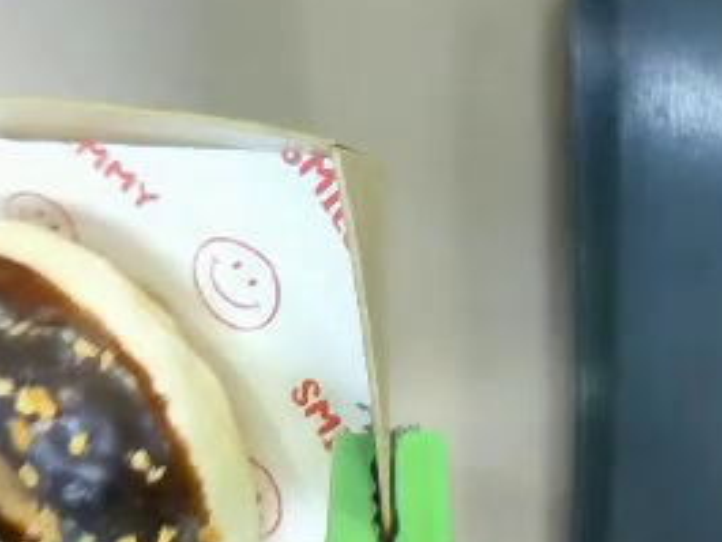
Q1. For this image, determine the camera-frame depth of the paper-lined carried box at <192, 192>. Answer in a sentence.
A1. Looking through the camera, the paper-lined carried box at <192, 192> is about 0.147 m away.

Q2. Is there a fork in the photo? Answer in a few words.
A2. No, there's no fork.

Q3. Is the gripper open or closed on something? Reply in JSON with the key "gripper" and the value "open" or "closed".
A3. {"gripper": "closed"}

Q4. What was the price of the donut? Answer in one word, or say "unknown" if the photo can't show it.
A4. Unknown

